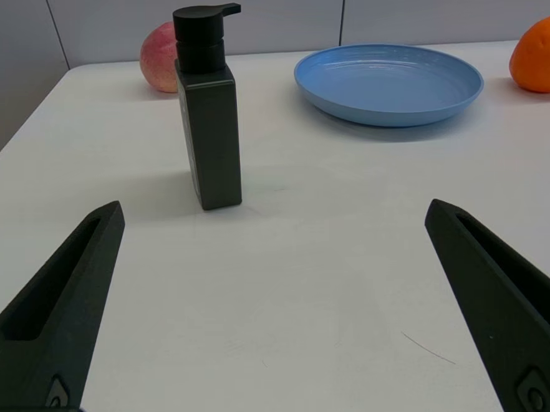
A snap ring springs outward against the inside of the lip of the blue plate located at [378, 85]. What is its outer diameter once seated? 7.4 in.
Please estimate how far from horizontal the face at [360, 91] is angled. 2°.
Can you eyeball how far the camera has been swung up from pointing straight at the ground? 52°.
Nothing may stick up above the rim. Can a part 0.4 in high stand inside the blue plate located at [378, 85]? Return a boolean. True
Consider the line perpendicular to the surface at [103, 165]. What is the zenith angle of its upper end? 0°.
